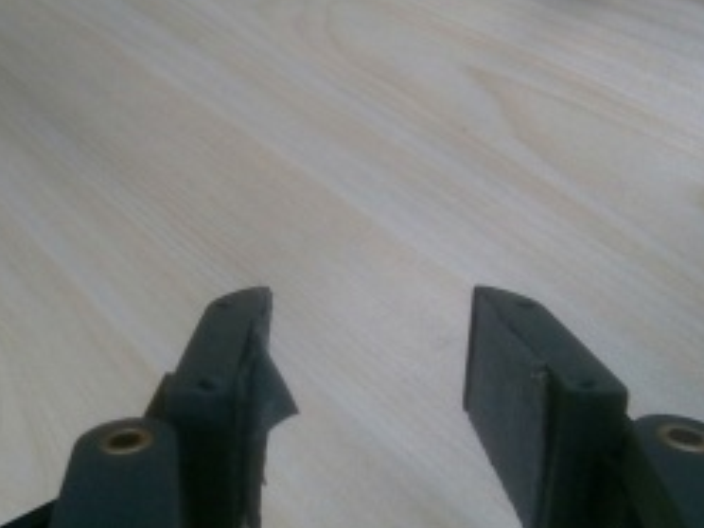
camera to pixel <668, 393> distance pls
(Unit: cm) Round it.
15 centimetres

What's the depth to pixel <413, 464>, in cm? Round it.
15 centimetres

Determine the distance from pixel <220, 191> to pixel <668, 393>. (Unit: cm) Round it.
15 centimetres

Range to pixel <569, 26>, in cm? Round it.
23 centimetres

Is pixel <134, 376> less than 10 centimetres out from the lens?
no

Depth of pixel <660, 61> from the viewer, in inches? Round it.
8 inches

